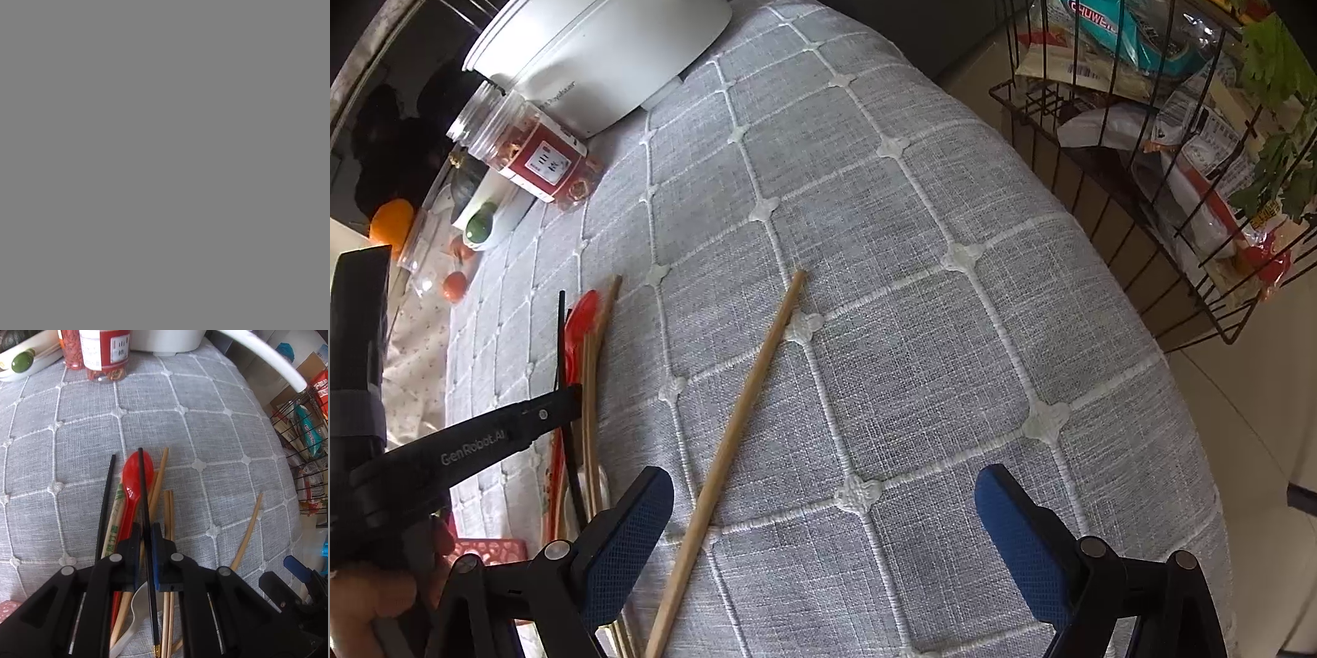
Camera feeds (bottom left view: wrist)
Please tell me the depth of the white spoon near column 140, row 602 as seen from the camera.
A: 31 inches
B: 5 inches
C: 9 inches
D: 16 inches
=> B
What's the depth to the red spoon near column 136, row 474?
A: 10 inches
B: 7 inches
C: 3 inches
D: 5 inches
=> D
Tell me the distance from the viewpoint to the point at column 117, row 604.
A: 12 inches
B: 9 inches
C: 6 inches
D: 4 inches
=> D
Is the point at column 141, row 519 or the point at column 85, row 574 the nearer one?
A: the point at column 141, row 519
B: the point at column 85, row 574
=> B
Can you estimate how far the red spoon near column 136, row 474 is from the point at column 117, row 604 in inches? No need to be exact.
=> 5 inches
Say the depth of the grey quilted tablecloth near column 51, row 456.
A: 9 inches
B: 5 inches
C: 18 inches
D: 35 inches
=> B
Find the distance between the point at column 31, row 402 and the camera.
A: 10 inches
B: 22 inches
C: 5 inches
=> C
